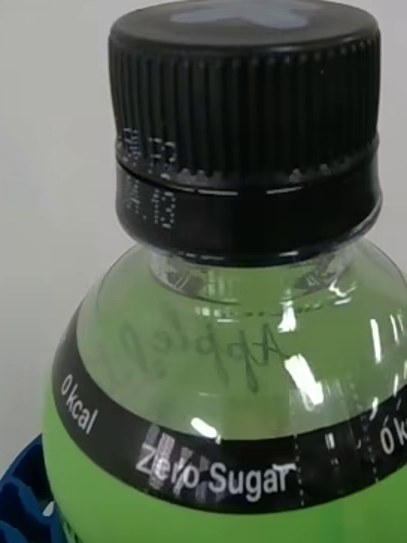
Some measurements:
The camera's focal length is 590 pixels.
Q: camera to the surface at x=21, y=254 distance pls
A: About 24.1cm
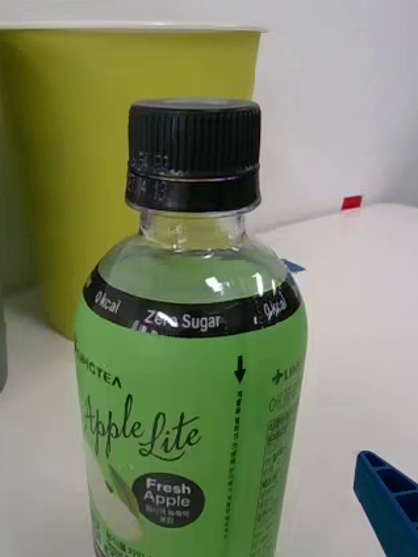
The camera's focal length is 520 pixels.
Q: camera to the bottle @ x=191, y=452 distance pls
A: About 12.0cm
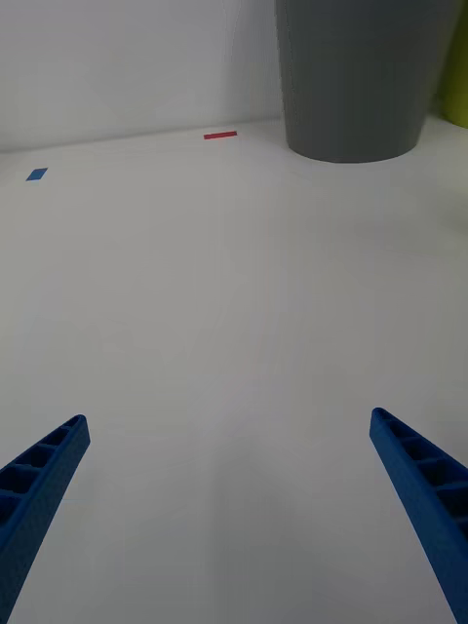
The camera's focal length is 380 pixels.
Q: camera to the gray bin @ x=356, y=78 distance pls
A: About 36.1cm
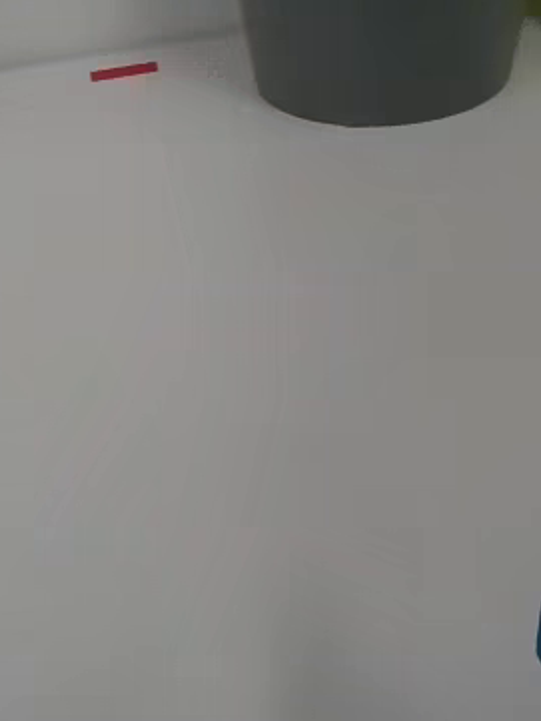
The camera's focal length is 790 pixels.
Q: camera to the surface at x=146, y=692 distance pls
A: About 19.1cm
